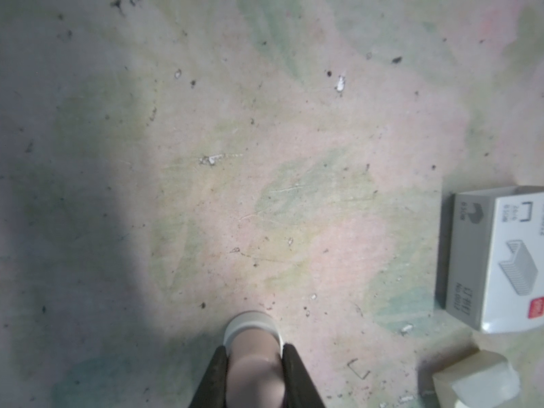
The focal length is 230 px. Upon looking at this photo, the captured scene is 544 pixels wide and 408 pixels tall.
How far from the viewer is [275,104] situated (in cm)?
8.9

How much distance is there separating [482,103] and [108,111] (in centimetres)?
14.4

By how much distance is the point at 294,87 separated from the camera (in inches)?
3.52

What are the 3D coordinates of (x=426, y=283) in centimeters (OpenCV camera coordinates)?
(7.2, 3.5, 11.1)

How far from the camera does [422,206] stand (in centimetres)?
10.5

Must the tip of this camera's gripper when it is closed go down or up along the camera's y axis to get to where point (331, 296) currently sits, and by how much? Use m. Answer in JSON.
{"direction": "up", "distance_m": 0.018}

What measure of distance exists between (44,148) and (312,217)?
4.09 inches

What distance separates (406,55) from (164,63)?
89 millimetres

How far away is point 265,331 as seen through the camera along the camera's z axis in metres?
0.090

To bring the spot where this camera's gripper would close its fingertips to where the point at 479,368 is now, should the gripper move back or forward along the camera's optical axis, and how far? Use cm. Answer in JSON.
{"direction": "forward", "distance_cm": 1.9}

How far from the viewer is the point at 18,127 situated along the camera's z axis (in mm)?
76

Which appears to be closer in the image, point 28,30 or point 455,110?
point 28,30

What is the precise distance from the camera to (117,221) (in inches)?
3.36

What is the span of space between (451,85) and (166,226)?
4.86 inches

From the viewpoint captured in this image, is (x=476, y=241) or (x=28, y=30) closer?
(x=28, y=30)

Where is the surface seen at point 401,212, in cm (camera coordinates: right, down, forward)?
(5.5, 0.4, 10.4)

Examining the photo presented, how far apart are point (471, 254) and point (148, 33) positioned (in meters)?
0.148

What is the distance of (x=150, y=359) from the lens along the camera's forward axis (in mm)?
95

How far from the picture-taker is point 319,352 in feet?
0.354

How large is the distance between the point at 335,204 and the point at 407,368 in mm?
91

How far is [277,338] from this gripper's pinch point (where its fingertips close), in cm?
1.3

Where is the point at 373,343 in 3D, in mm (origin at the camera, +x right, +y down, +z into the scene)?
(49, 64, 112)

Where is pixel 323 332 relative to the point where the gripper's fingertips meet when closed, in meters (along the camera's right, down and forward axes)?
(0.032, -0.001, 0.017)

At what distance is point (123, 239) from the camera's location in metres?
0.086
